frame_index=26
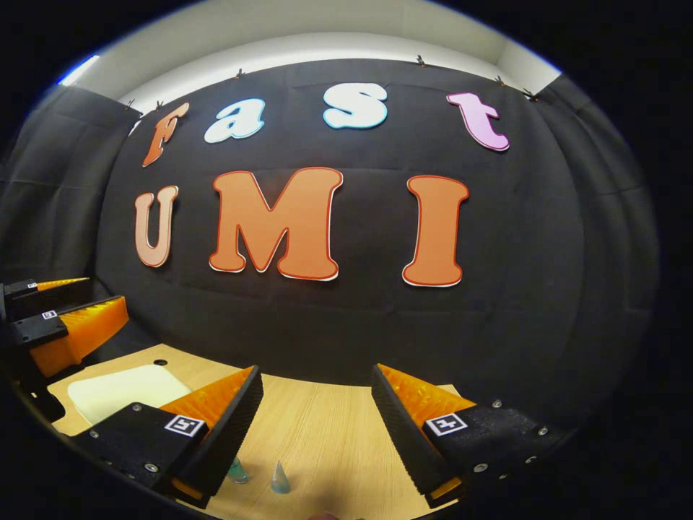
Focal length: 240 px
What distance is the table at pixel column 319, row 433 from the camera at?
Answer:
around 37.8 cm
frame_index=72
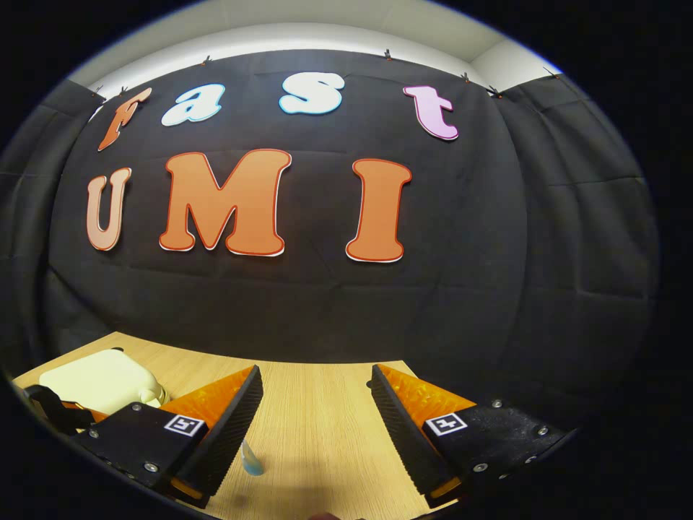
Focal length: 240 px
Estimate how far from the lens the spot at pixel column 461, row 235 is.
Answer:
around 62.6 cm
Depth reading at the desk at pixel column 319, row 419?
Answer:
around 39.0 cm
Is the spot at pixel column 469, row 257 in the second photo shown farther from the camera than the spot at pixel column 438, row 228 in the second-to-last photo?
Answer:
yes
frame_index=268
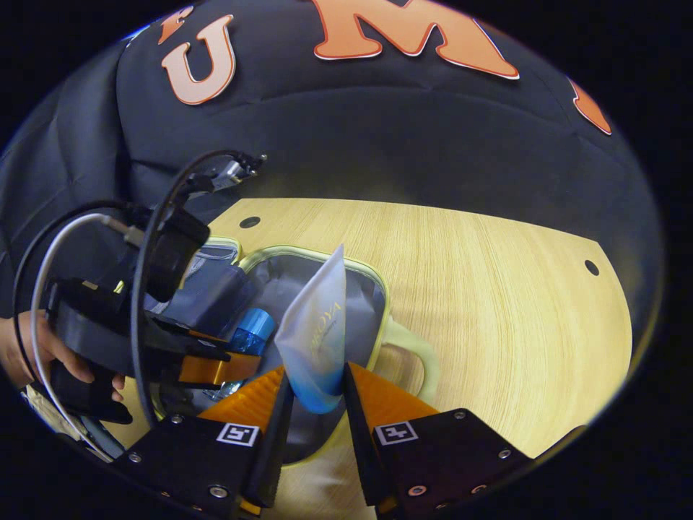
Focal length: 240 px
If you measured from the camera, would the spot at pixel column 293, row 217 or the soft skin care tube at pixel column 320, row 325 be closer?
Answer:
the soft skin care tube at pixel column 320, row 325
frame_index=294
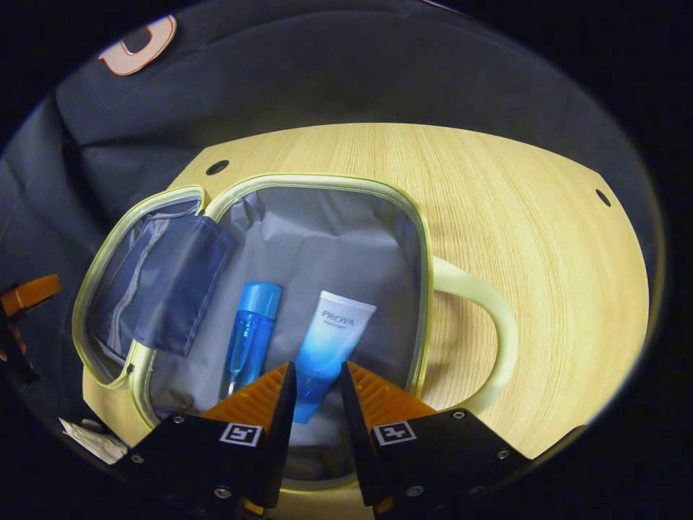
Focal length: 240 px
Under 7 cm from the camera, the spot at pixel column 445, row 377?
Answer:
no
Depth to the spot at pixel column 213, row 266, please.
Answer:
around 21.1 cm
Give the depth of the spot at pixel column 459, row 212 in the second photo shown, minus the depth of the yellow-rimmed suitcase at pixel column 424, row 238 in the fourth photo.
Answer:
46.3 cm
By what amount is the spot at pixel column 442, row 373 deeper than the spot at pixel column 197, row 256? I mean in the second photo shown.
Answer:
around 18.4 cm
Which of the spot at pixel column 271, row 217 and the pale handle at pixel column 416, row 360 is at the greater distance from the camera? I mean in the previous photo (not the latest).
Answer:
the spot at pixel column 271, row 217
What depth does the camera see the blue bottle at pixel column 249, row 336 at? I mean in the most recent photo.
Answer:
around 17.2 cm
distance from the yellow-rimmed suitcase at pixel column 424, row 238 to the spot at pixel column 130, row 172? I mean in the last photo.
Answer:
around 76.9 cm
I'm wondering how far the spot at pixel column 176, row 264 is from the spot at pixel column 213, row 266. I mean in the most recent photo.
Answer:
around 4.3 cm
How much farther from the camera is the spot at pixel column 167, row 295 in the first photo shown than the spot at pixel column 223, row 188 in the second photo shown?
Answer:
9.4 cm
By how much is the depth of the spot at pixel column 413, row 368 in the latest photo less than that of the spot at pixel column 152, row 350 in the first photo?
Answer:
46.2 cm
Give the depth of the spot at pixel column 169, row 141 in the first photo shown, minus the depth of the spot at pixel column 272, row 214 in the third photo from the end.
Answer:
9.4 cm
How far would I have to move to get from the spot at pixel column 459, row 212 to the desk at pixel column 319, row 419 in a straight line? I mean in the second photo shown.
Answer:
around 70.4 cm
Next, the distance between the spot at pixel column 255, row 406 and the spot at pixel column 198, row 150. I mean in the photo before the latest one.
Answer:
around 67.4 cm
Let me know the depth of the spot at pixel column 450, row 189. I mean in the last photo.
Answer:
around 27.9 cm
